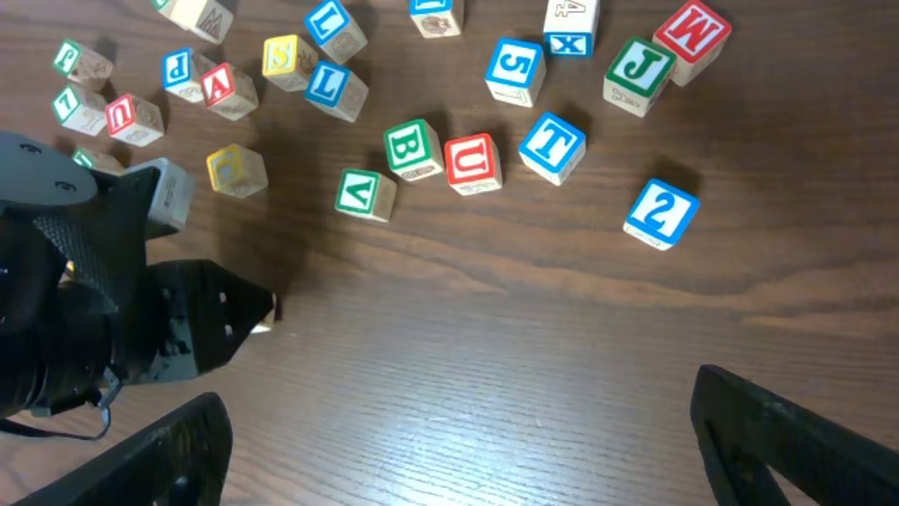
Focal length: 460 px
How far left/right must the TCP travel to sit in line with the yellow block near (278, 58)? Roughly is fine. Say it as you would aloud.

left: thirteen centimetres

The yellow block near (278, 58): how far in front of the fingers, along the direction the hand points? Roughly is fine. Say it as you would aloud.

thirty centimetres

